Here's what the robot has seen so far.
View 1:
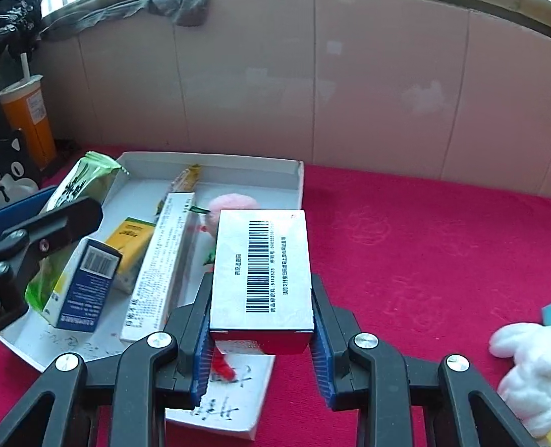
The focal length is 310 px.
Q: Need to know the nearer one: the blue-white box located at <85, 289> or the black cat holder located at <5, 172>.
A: The blue-white box.
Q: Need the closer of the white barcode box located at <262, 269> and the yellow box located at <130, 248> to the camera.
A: The white barcode box.
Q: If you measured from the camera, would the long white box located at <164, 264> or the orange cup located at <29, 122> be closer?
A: The long white box.
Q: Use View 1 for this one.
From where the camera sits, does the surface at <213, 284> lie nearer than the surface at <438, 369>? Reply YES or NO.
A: NO.
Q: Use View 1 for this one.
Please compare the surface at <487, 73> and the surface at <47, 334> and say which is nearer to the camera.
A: The surface at <47, 334>.
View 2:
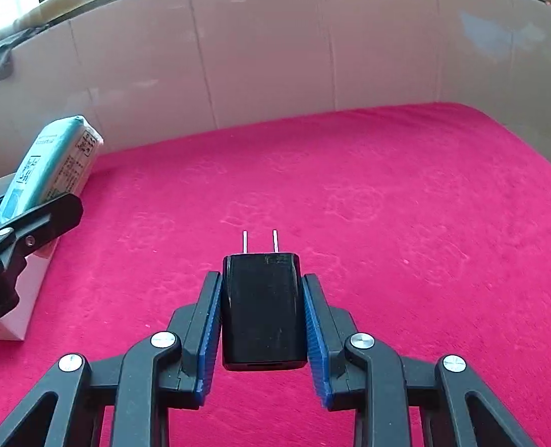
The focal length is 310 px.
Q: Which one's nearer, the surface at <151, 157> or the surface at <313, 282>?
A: The surface at <313, 282>.
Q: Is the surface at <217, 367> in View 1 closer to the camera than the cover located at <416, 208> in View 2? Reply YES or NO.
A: YES.
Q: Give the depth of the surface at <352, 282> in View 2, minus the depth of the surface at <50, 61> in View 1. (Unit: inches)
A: -6.9 inches.
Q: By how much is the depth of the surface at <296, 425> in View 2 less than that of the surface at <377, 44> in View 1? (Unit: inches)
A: 6.4 inches.
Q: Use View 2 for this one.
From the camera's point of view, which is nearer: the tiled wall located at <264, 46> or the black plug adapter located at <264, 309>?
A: The black plug adapter.
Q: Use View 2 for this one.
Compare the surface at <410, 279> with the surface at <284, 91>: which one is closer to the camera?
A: The surface at <410, 279>.
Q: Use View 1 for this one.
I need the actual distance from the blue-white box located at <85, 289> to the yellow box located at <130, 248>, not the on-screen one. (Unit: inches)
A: ~2.6 inches.
